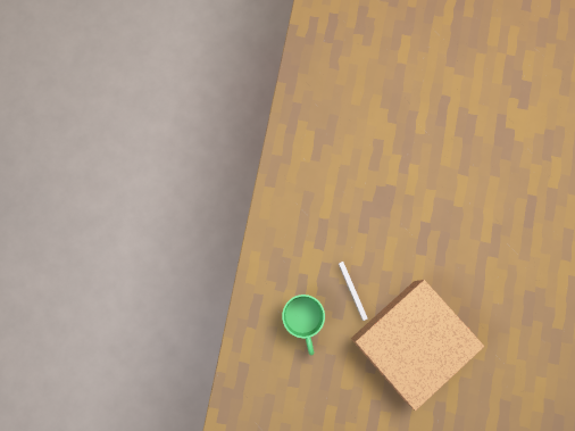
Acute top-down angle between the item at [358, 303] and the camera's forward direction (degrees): 20
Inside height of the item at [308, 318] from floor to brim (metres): 0.062
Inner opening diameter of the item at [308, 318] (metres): 0.071
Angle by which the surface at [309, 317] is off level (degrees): 0
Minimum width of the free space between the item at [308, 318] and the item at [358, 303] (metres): 0.064
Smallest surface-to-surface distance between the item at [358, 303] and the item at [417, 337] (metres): 0.008
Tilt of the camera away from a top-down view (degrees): 9
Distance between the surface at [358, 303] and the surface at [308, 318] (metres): 0.100
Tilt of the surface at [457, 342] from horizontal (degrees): 0
